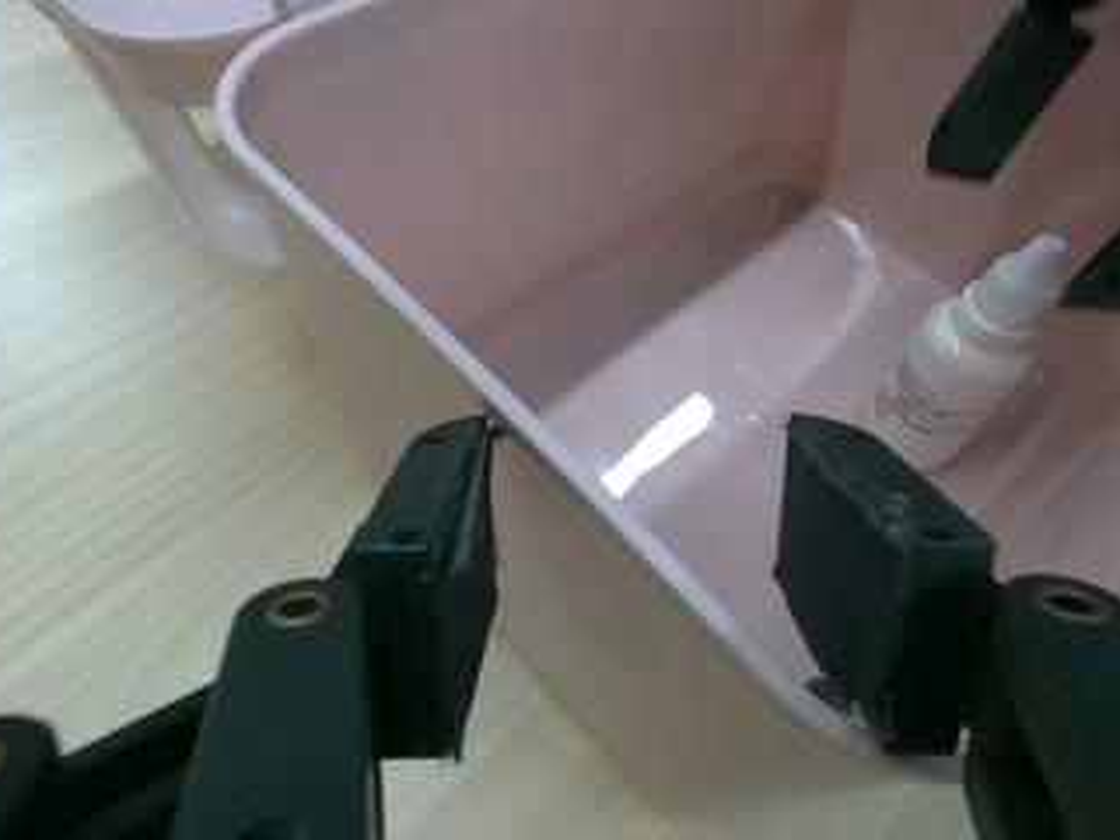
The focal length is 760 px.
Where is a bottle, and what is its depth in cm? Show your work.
Pixel: (964, 362)
Endpoints: (936, 309), (1018, 380)
Size in the image = √((1018 − 936)² + (380 − 309)²) = 108 px
Physical size ≈ 2.9 cm
Depth = focal length × physical size / size in the image = 760 × 2.9 / 108 = 20.4 cm
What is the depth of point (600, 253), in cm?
25.8
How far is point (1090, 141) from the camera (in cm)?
22.3
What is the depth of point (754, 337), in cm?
26.7
